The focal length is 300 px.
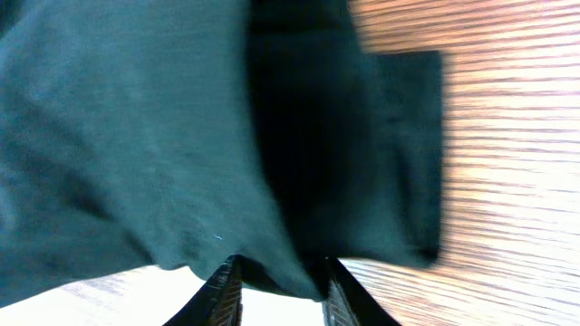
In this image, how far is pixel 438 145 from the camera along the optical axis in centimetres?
8.9

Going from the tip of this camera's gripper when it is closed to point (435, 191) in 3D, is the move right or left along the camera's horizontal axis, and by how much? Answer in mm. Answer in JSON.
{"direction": "right", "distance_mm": 46}

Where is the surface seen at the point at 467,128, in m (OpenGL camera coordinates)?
(0.053, 0.010, -0.086)

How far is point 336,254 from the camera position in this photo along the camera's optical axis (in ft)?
0.355

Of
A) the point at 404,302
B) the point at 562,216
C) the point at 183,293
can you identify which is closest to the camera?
the point at 562,216

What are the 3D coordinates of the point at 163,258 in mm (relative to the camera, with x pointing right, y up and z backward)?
(-63, -49, -149)

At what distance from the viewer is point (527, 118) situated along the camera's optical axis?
0.259 feet

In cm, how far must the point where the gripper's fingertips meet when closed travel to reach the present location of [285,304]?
3.8

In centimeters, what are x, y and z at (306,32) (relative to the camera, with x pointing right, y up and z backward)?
(0.6, 4.2, -9.5)

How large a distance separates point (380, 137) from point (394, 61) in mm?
23

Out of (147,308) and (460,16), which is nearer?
(460,16)

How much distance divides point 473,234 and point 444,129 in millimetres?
33

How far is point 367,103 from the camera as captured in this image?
9.3 centimetres

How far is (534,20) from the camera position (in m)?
0.076

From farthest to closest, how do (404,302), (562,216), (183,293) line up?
(183,293)
(404,302)
(562,216)

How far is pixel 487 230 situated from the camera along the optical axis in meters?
0.087

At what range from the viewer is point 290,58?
0.320 feet

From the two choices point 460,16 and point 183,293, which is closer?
point 460,16

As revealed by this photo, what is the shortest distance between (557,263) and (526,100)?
4.6 centimetres

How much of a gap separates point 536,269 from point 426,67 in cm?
6.6

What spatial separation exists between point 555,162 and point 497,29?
0.129 ft

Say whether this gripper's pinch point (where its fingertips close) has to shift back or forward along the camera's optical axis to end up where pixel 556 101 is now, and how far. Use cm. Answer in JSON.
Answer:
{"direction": "back", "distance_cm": 1.9}

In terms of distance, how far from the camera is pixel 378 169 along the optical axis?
9.5cm

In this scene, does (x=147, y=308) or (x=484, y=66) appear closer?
(x=484, y=66)

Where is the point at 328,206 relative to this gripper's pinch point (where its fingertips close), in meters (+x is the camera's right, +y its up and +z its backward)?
(0.015, 0.019, -0.010)

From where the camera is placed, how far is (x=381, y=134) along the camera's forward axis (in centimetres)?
9.3

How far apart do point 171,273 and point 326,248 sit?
0.091 meters
